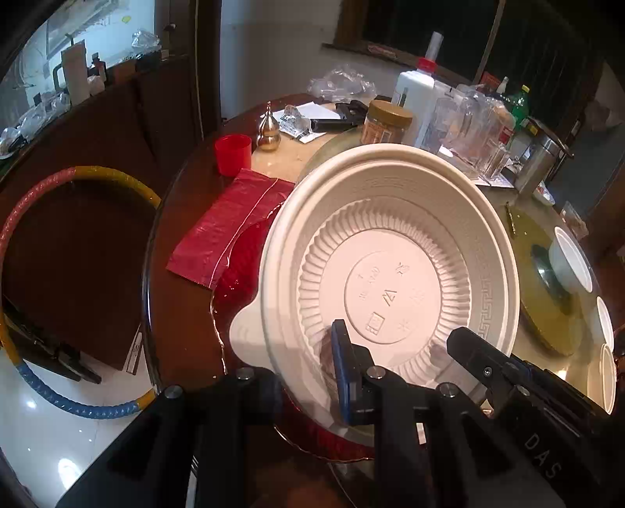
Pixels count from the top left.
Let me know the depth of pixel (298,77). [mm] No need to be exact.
1188 mm.
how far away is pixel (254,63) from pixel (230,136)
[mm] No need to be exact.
1411 mm.
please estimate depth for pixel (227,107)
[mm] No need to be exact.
1413 mm.
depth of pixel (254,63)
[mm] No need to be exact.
1127 mm.
